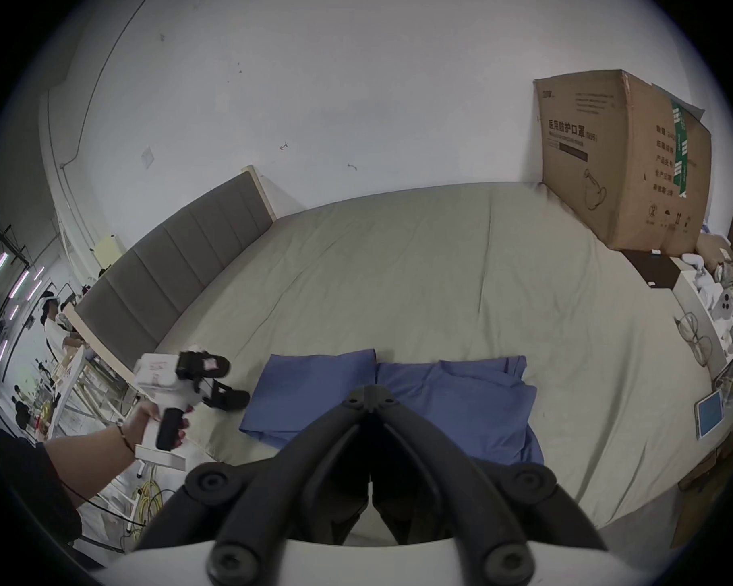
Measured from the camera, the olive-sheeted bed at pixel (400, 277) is 52.6 cm away.
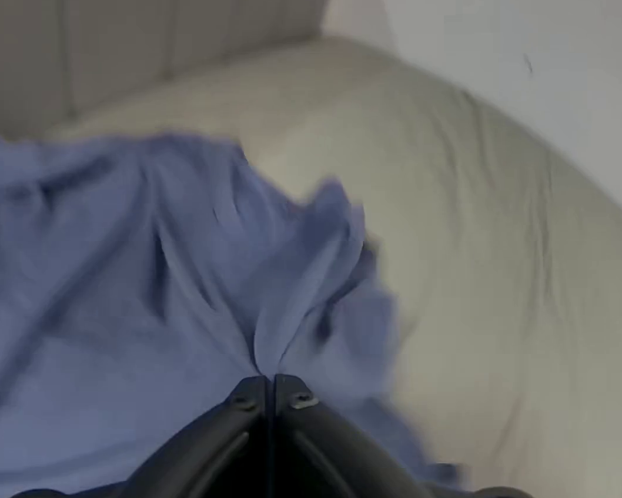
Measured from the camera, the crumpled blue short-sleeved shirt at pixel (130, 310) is 21.4 cm away.
